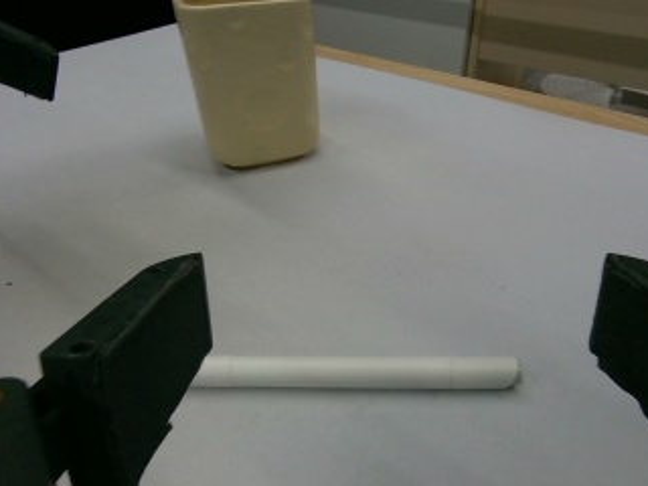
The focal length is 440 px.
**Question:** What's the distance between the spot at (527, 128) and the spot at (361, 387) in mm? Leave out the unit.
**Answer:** 283

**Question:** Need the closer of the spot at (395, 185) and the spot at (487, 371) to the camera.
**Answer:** spot at (487, 371)

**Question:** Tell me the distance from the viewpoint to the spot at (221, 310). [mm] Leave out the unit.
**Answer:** 221

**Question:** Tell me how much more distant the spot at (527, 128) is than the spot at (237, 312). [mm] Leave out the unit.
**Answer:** 138

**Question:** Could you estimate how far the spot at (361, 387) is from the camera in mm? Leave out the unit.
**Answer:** 181

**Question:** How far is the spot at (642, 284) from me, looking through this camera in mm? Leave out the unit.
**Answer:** 75

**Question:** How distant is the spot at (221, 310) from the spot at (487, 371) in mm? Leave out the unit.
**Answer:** 127

